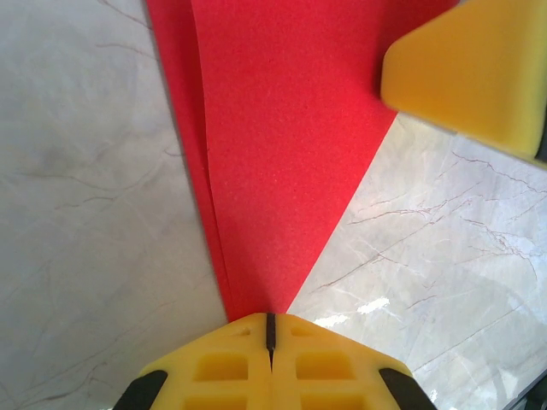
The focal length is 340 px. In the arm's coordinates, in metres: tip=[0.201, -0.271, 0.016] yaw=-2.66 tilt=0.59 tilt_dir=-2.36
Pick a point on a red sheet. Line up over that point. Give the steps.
Red sheet: at (284, 121)
Spot straight below the gripper: (266, 328)
Offset right in the picture ≈ 0.004 m
Offset up in the picture ≈ 0.057 m
Picture right, in the arm's axes = (cos(yaw), sin(yaw)) = (cos(-2.66), sin(-2.66)) = (-0.886, -0.463)
Picture up, in the arm's axes = (-sin(yaw), cos(yaw)) = (0.463, -0.886)
Move = offset right · picture right + offset up · picture up = 0.004 · (-0.886, -0.463) + 0.057 · (0.463, -0.886) = (0.023, -0.052) m
Goal = tip + move = (0.201, -0.271) + (0.023, -0.052) = (0.224, -0.323) m
Distance to move = √(0.023² + (-0.052)²) = 0.057 m
Lined up already (within 0.02 m)? 0.057 ≥ 0.02, so no
